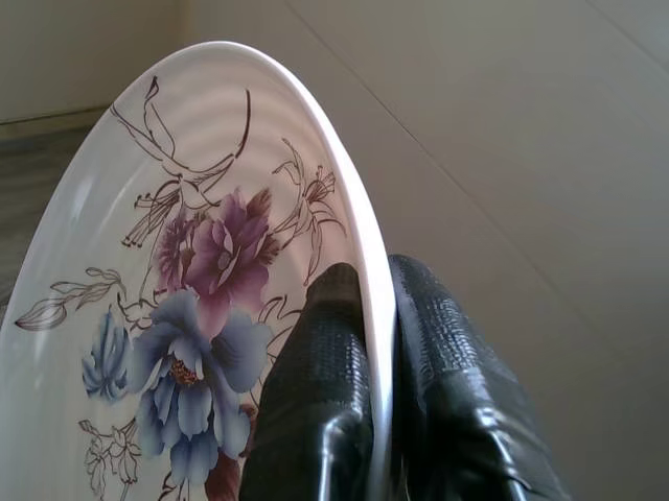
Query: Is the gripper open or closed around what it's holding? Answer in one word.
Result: Closed
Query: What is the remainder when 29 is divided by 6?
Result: The remainder is 5
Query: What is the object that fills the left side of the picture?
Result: It is a white plate decorated with flowers.
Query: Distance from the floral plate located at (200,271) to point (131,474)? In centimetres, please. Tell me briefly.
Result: Approximately 8.0 centimetres.
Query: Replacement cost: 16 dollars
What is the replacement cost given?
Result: 16 dollars
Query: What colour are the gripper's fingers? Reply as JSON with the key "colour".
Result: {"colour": "black"}
